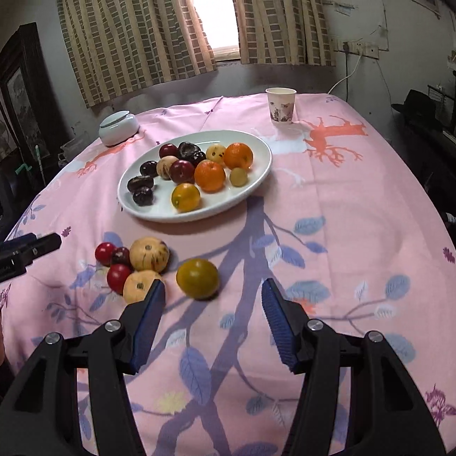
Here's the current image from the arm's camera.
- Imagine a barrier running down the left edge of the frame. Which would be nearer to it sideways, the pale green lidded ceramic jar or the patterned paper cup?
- the pale green lidded ceramic jar
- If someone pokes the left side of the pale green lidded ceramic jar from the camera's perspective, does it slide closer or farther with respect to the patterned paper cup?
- closer
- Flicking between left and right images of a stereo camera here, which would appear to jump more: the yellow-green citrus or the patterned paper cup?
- the yellow-green citrus
